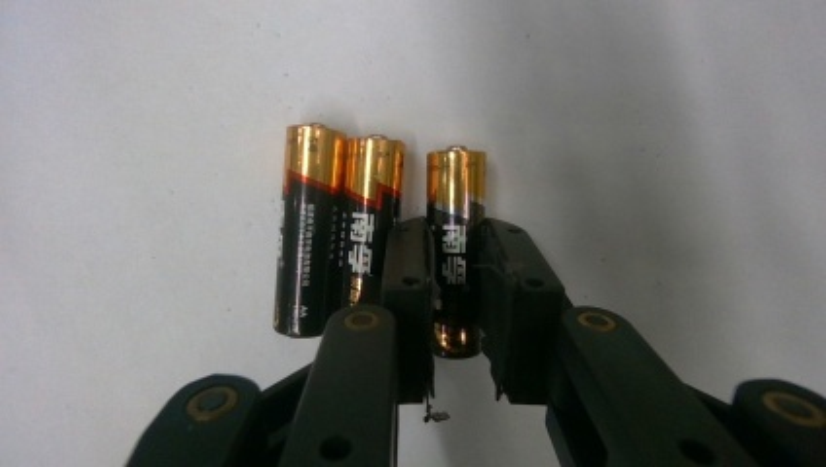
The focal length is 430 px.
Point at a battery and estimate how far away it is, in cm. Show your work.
Location: (316, 143)
Edge pixels: (303, 336), (317, 125)
Size in pixels = sqrt((317 - 303)^2 + (336 - 125)^2) = 211 px
True size: about 5.0 cm
Depth = focal length * true size / size in pixels = 430 * 5.0 / 211 = 10.2 cm
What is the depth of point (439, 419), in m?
0.117
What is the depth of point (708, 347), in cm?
11.8
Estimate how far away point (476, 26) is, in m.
0.109
